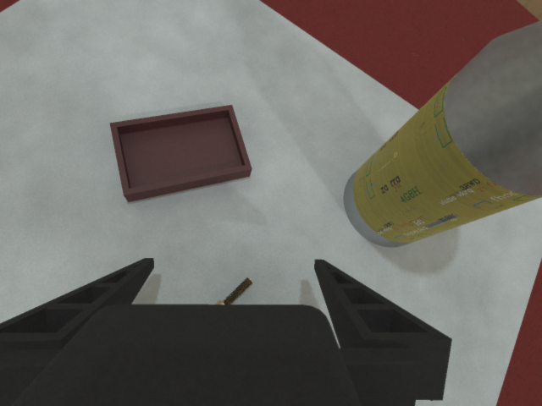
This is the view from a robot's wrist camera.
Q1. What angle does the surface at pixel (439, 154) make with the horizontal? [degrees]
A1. 90

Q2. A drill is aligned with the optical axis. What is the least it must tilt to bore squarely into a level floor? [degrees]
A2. 22

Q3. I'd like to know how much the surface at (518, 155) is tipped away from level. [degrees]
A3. 89

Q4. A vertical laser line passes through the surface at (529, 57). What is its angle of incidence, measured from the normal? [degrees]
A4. 64

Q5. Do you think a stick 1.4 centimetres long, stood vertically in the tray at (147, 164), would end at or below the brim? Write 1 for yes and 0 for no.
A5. 0

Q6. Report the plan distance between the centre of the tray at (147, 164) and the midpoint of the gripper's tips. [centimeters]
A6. 7.7

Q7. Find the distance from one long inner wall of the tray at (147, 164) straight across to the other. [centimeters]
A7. 3.9

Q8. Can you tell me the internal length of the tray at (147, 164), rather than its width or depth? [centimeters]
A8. 6.6

